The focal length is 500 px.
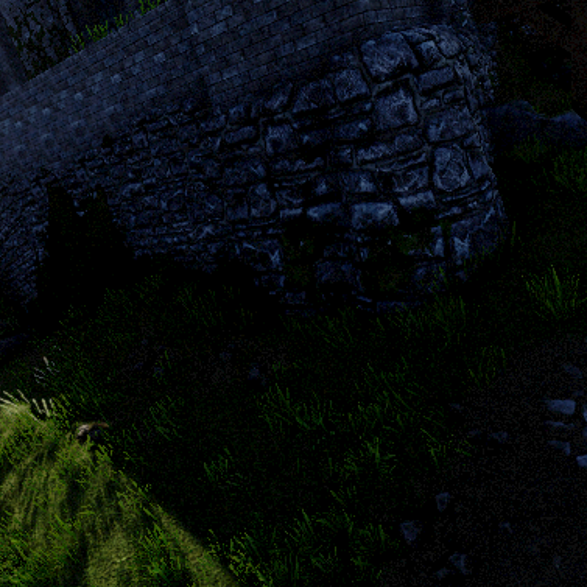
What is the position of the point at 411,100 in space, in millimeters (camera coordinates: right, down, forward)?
(1771, -2946, 8437)

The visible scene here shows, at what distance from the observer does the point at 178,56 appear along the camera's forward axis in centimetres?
1079

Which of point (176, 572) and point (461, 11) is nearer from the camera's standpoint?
point (176, 572)

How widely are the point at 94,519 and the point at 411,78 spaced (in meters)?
8.34

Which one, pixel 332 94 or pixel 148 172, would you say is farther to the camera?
pixel 148 172

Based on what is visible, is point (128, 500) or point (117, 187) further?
point (117, 187)

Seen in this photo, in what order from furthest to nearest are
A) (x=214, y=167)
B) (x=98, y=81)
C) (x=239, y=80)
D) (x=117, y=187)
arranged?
(x=117, y=187) → (x=98, y=81) → (x=214, y=167) → (x=239, y=80)

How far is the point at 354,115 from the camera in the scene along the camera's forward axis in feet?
28.8

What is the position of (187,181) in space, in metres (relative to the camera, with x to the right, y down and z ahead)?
(-2.52, -2.54, 11.69)

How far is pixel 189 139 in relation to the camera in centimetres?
1126

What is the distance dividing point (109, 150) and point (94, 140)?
64 centimetres

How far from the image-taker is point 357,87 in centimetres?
866

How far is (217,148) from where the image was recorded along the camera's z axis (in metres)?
10.9

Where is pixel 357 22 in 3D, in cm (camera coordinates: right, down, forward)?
(95, -432, 882)

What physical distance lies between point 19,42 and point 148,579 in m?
20.8

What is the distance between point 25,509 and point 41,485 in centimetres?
46

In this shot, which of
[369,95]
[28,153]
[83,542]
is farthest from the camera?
[28,153]

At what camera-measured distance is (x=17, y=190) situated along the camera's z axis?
50.7ft

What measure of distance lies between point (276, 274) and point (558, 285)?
209 inches

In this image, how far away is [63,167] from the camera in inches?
554

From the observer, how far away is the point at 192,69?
423 inches

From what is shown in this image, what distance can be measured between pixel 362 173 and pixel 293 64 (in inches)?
98.9

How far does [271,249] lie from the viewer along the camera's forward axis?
10732 millimetres
